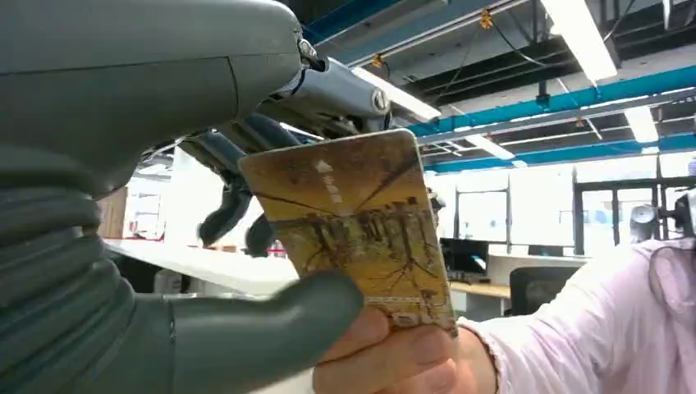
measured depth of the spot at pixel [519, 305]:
800 millimeters
